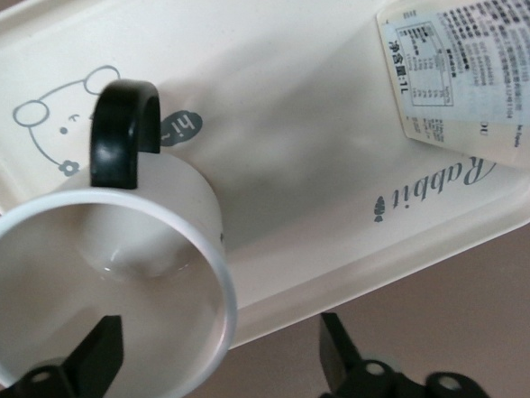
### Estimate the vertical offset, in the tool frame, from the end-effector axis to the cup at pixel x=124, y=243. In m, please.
The up/down move of the end effector in its own frame that lines it up with the cup at pixel x=124, y=243 is 0.03 metres up.

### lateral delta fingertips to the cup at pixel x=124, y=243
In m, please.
Looks like 0.06 metres to the left.

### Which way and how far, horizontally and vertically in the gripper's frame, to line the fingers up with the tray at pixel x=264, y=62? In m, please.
The gripper should go 0.02 metres to the right and 0.13 metres up.

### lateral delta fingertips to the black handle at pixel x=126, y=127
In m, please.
Looks like 0.03 metres to the left.

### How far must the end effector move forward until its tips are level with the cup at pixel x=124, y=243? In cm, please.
Still 4 centimetres.

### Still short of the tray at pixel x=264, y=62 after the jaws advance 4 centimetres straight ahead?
no

